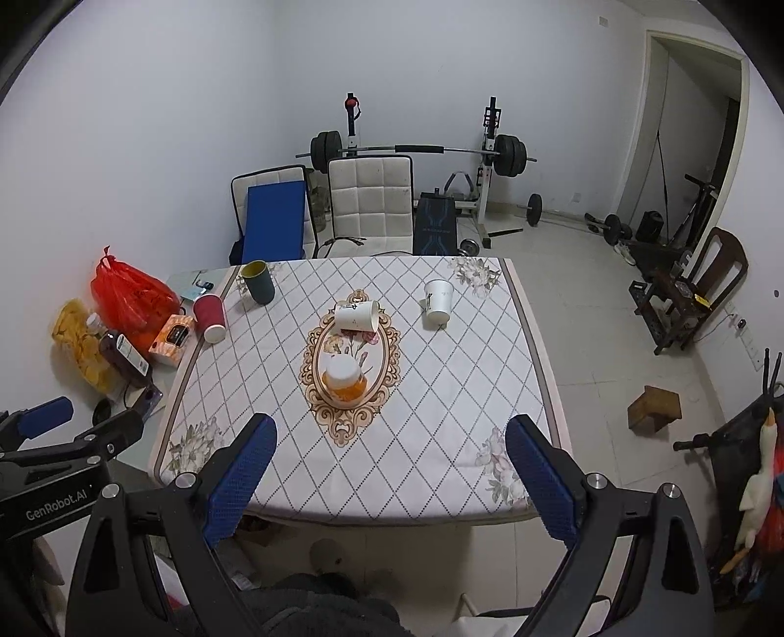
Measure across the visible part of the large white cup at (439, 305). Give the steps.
Real span: about 10.6 cm
Opposite edges: (439, 280), (439, 324)
Span in the image = 324 - 280 = 44 px
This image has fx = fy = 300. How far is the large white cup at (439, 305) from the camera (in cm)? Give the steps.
Distance = focal length * real span / span in the image = 300 * 10.6 / 44 = 72.3 cm
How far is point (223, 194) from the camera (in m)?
1.21
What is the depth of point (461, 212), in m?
2.51
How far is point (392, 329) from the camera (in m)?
0.70
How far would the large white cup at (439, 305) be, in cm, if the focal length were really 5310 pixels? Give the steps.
Distance = focal length * real span / span in the image = 5310 * 10.6 / 44 = 1279.2 cm
